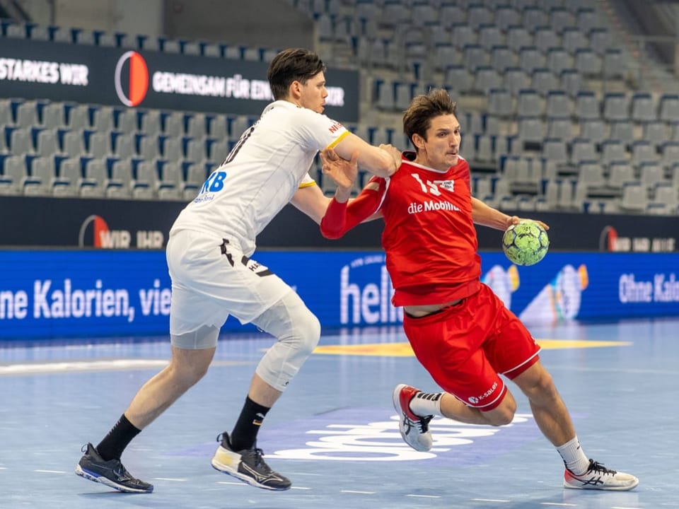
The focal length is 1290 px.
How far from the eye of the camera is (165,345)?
596 inches

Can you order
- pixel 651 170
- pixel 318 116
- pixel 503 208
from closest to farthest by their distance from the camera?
pixel 318 116 < pixel 503 208 < pixel 651 170

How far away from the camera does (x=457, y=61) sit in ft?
95.7

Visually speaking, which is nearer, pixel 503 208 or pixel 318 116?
pixel 318 116

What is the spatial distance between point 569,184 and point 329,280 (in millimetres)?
9110

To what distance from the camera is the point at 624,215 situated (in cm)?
2247

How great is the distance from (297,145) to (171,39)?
68.7 feet

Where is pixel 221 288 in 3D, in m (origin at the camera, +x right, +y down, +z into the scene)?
(-0.55, 0.16, 6.02)

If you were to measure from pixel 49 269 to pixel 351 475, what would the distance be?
9.79 m

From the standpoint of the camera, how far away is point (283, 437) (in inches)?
325

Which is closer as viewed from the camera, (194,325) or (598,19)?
(194,325)

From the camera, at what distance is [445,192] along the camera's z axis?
6465 mm

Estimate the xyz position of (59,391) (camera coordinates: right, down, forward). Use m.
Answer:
(-2.34, 1.14, 10.77)

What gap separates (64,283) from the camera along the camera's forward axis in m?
16.0

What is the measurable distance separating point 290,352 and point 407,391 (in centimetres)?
105

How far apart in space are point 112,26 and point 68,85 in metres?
6.45

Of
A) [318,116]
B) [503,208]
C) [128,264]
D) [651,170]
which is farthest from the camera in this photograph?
[651,170]

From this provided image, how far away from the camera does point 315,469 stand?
7004 millimetres

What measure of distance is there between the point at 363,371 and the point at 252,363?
128 cm

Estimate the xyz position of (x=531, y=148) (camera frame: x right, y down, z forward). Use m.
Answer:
(4.13, -2.27, 27.80)

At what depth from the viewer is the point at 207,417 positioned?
360 inches

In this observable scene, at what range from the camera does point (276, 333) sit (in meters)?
6.14

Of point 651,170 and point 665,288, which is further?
point 651,170
